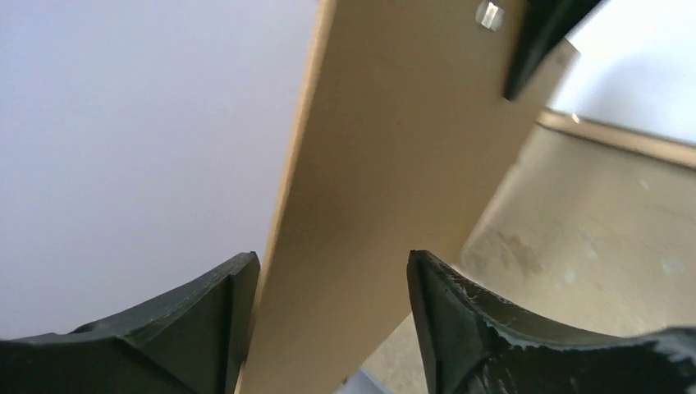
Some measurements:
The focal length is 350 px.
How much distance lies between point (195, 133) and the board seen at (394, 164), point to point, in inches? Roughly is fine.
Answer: Point (195, 133) and the board seen at (394, 164) sit about 19 in from each other.
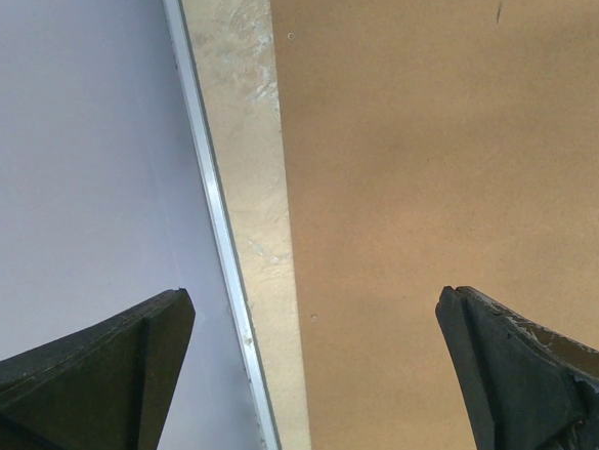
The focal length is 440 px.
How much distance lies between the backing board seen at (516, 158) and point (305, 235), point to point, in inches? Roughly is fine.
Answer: The backing board seen at (516, 158) and point (305, 235) sit about 6 in from each other.
